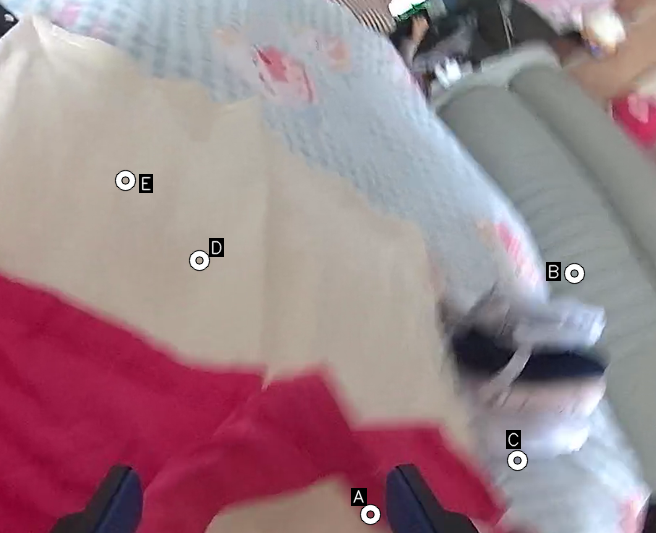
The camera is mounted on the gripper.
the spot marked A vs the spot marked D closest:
spot marked A
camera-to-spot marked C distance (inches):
17.7
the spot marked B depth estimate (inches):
35.6
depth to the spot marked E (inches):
10.5
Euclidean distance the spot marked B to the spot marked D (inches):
35.5
